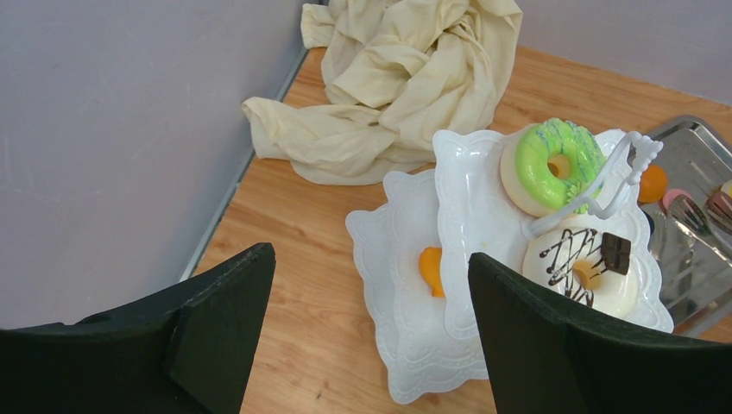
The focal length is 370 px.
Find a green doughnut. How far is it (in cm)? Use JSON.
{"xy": [555, 138], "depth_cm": 24.3}
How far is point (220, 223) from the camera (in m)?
0.519
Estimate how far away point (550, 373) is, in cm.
8.0
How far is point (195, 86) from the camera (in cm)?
43.7
